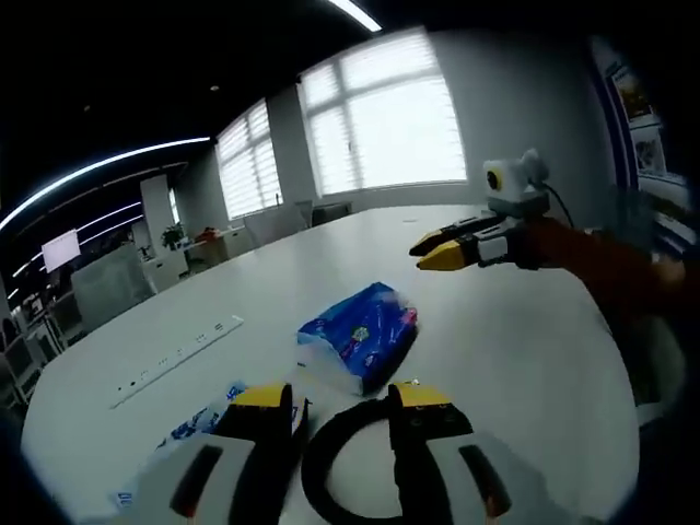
Q: At what distance from the camera does the spot at pixel (273, 146) appear?
(1) 1.99 m (2) 2.78 m
A: (2) 2.78 m
Q: Would the spot at pixel (210, 354) be farther from the viewpoint than the spot at pixel (325, 133)?
(1) Yes (2) No
A: (2) No
Q: Report the depth value at the spot at pixel (261, 199).
(1) 2.06 m (2) 0.75 m (3) 3.41 m (4) 1.25 m
A: (3) 3.41 m
Q: What is the Euclidean distance between the spot at pixel (325, 133) and the spot at pixel (490, 354)?
(1) 4.27 m (2) 2.82 m (3) 6.48 m (4) 1.86 m
A: (2) 2.82 m
Q: Would you say the spot at pixel (490, 354) is behind the spot at pixel (421, 176), depth-wise, from the camera's view?
(1) No (2) Yes
A: (1) No
